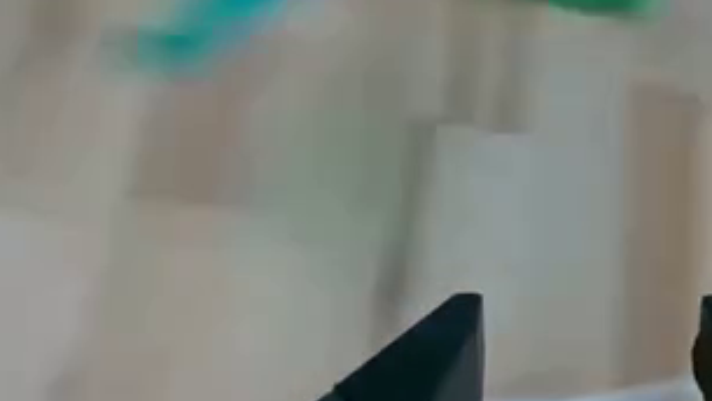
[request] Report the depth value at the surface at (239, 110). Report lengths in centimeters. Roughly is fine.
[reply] 28 centimeters
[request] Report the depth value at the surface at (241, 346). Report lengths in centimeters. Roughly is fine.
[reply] 26 centimeters
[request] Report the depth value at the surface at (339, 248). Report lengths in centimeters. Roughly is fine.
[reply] 27 centimeters
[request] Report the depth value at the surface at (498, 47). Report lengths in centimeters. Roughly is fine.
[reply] 29 centimeters
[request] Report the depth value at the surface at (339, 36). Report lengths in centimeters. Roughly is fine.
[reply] 29 centimeters
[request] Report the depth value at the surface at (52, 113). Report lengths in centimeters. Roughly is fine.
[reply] 28 centimeters
